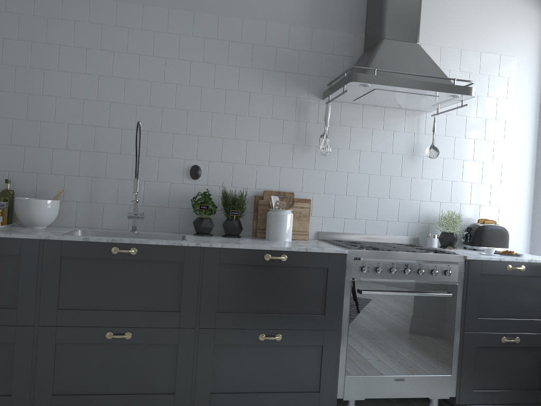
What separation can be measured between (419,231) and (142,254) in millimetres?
2057

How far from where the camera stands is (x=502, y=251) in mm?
3208

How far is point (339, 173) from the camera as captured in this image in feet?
11.1

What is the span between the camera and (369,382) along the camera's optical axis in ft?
9.20

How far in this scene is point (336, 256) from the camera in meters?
2.75

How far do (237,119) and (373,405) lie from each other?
6.94ft

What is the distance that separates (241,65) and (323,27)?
2.16 ft

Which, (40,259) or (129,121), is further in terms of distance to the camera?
(129,121)

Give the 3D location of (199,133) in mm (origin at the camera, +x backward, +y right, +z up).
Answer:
(-3195, -481, 474)

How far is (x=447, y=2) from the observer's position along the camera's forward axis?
3526 mm

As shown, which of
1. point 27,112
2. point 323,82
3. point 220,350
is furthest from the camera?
point 323,82

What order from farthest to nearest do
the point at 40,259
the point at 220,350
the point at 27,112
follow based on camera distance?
the point at 27,112
the point at 220,350
the point at 40,259

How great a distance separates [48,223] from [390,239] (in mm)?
2315

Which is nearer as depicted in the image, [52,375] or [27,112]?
[52,375]

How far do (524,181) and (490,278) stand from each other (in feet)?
3.77

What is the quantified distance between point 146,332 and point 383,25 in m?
2.42

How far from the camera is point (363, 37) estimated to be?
3.40m

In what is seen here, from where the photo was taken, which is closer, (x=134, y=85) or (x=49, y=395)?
(x=49, y=395)

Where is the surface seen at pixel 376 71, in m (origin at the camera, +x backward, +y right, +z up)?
(-2.93, 0.66, 0.82)

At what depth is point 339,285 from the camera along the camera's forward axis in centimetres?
275

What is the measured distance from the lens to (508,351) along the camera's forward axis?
118 inches

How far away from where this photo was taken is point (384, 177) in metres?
3.45

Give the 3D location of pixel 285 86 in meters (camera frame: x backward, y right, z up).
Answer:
(-3.30, 0.11, 0.82)
